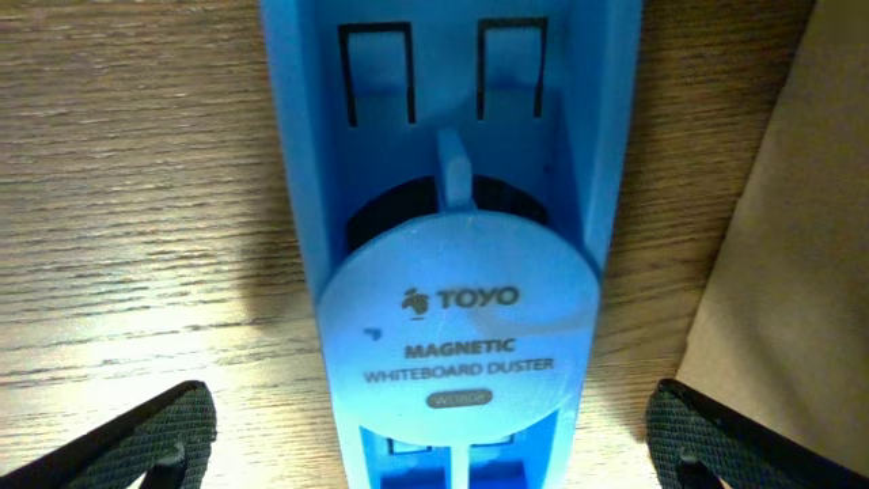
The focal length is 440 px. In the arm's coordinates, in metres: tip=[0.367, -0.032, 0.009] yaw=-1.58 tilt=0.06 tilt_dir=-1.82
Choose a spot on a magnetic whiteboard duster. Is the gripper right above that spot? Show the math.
Magnetic whiteboard duster: pixel (462, 313)
Where the gripper would land: (431, 401)
Gap right in the image: about 0.005 m
Gap up in the image: about 0.027 m
Image right, in the arm's axes = (cos(yaw), sin(yaw)) = (cos(-1.58), sin(-1.58)) = (-0.009, -1.000)
Image up, in the arm's axes = (-sin(yaw), cos(yaw)) = (1.000, -0.009)
Move = gap right * image right + gap up * image up = 0.005 * (-0.009, -1.000) + 0.027 * (1.000, -0.009) = (0.027, -0.005) m
Goal = tip + move = (0.367, -0.032) + (0.027, -0.005) = (0.394, -0.037) m
Distance to move = sqrt(0.027^2 + (-0.005)^2) = 0.027 m
Lined up (within 0.02 m)? 0.027 >= 0.02, so no
